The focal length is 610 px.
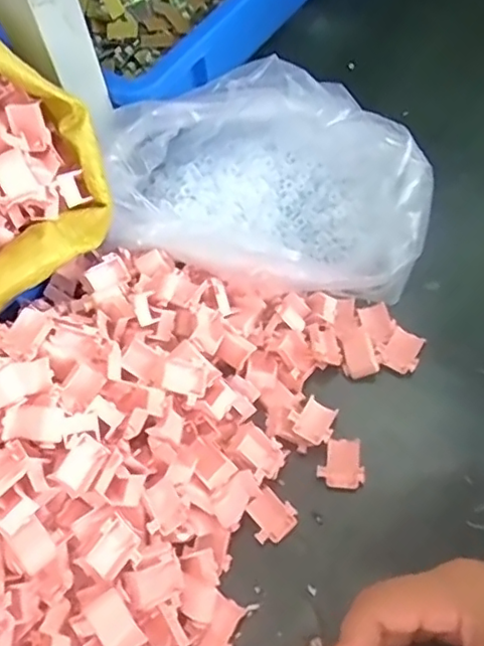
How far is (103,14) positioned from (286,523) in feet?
1.577

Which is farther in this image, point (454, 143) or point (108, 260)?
point (454, 143)

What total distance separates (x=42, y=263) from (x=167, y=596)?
21.1 cm

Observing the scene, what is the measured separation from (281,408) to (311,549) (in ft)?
0.295

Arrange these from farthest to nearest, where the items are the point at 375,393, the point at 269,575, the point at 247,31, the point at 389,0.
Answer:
the point at 389,0 → the point at 247,31 → the point at 375,393 → the point at 269,575

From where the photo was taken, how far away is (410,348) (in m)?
0.426

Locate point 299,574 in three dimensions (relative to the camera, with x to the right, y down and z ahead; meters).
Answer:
(0.035, 0.152, 0.370)

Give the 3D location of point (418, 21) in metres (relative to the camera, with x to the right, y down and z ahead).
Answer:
(0.179, -0.307, 0.628)

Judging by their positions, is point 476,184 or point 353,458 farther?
point 476,184

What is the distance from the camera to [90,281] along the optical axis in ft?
1.379

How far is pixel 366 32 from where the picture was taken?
0.629 meters

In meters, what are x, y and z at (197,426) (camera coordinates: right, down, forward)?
(-0.029, 0.067, 0.394)

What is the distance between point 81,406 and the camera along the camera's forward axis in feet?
1.204

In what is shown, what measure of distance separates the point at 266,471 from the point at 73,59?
306 mm

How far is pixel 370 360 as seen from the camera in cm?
42.0

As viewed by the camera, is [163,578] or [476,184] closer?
[163,578]

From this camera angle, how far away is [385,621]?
0.280m

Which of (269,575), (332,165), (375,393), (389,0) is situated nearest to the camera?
(269,575)

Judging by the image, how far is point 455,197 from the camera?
716 millimetres

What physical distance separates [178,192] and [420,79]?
1.110ft

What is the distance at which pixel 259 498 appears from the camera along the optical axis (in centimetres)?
38.1

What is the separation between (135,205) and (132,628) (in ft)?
0.906

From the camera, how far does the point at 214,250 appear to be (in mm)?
420
